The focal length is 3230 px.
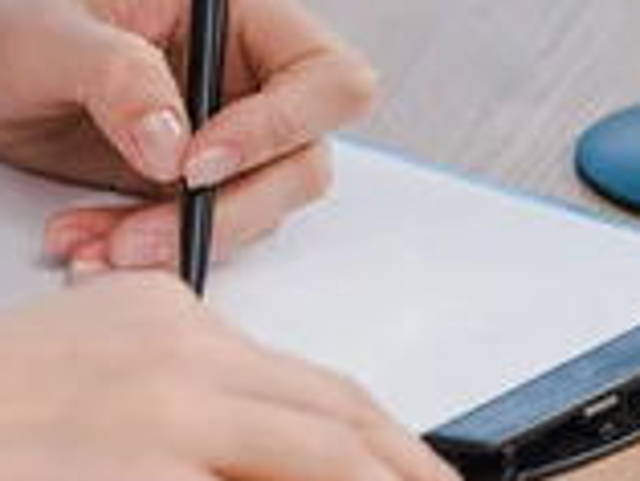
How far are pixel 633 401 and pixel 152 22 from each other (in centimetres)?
27

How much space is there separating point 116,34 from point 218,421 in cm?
25

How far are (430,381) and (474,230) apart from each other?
0.13 m

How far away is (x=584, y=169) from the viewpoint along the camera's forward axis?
118 centimetres

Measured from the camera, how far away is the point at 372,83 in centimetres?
111

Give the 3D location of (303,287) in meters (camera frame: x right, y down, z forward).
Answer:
(-0.01, 0.02, 1.05)

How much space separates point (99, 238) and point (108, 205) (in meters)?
0.04

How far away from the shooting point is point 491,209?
1112 millimetres

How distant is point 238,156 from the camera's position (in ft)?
3.49

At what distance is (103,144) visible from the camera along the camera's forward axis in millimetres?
1140

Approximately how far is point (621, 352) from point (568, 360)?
0.02 metres

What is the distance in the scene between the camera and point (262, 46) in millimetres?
1126

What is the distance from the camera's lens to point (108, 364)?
2.90ft

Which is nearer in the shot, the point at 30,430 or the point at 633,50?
the point at 30,430

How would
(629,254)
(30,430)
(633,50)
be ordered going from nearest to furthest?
1. (30,430)
2. (629,254)
3. (633,50)

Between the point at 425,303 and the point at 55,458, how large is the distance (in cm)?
21

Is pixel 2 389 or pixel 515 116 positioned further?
pixel 515 116

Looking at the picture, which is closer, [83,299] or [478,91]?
[83,299]

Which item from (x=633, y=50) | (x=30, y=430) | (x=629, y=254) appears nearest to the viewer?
(x=30, y=430)

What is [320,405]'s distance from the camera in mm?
894

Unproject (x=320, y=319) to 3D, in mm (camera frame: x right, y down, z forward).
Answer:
(0, 25, 1021)

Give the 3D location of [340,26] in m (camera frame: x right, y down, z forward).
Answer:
(0.01, -0.09, 1.31)

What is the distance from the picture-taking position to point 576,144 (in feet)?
3.94
